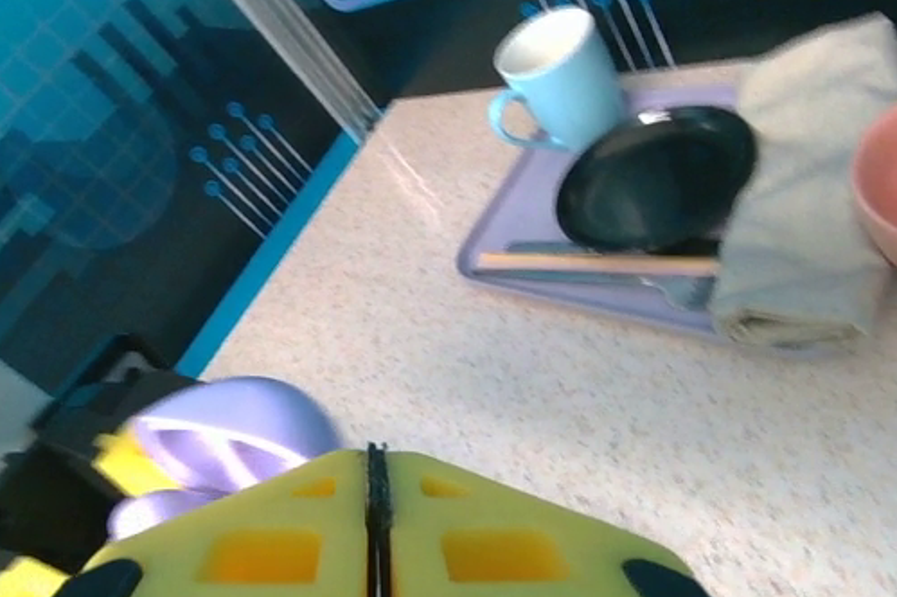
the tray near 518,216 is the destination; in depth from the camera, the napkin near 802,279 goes farther
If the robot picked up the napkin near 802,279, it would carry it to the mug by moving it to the left in the frame.
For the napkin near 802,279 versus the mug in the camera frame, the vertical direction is down.
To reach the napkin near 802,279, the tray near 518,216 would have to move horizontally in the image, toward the right.
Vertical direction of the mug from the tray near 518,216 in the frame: up
